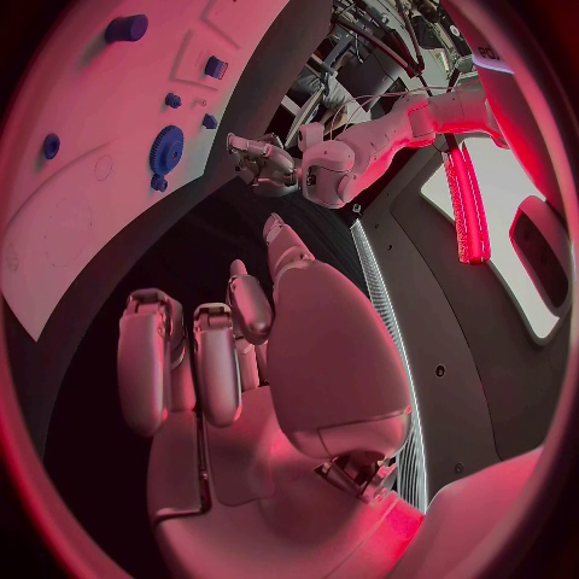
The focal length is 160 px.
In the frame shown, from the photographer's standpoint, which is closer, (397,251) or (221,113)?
(221,113)

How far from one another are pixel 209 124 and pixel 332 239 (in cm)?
184.7

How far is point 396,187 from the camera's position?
206.9 cm

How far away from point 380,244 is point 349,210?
2.688 ft

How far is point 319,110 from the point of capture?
1.446m

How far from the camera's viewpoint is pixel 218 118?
233 millimetres

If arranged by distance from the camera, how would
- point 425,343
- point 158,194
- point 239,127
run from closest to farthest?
point 158,194 < point 239,127 < point 425,343

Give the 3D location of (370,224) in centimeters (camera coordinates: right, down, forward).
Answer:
(138.3, -82.9, 232.3)

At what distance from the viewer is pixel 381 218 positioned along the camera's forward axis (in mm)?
2143

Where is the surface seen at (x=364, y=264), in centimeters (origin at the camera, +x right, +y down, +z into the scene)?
(113.5, -28.0, 213.3)

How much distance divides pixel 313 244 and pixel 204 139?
126.8 cm

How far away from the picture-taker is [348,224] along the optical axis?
262.8 cm

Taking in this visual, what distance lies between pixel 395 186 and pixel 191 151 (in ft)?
9.738

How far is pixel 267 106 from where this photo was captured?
1.308 feet

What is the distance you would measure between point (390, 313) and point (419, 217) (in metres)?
1.076

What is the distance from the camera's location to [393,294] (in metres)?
1.533

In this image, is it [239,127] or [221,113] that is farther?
[239,127]

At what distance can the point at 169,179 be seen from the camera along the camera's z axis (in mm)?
213

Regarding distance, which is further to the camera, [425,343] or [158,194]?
[425,343]

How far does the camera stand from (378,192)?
239.1 cm

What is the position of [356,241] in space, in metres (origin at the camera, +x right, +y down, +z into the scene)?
(1.193, -0.634, 2.513)

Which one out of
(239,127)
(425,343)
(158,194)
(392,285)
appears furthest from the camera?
(392,285)

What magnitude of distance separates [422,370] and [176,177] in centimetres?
167.8
